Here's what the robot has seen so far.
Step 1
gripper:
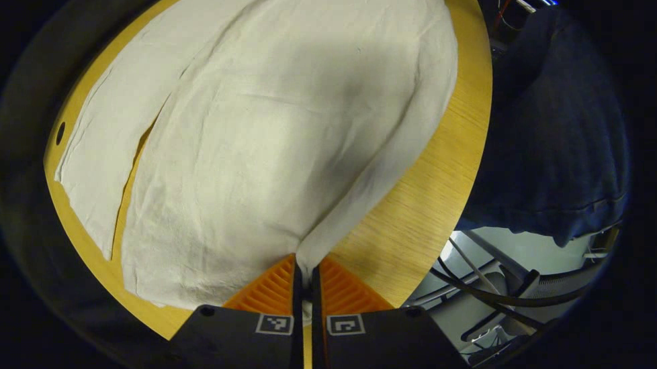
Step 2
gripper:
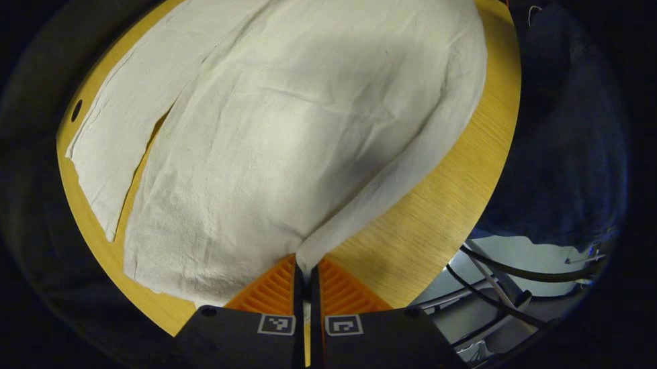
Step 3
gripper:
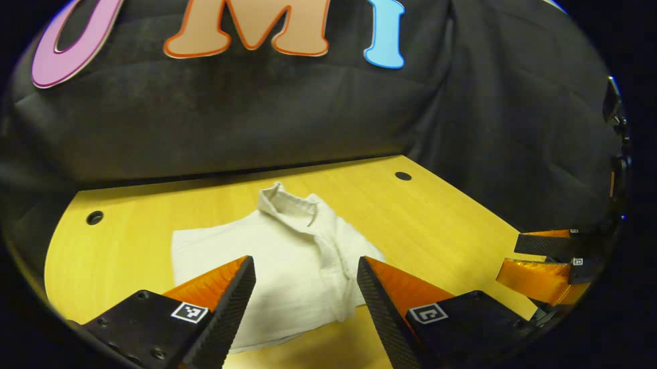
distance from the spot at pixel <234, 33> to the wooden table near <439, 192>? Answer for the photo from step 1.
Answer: About 9.6 in, straight-line.
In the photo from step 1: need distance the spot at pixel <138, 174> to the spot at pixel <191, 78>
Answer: My estimate is 4.4 in.
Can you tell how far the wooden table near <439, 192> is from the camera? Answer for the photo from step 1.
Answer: Approximately 6.1 in.
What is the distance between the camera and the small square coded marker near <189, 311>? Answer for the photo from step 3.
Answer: It's 2.4 in away.
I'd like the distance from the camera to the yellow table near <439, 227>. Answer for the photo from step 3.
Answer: I'd estimate 17.4 in.
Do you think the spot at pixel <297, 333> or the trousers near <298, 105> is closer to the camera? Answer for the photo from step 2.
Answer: That would be the spot at pixel <297, 333>.
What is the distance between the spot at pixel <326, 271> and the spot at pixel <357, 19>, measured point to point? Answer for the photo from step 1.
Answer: My estimate is 9.1 in.
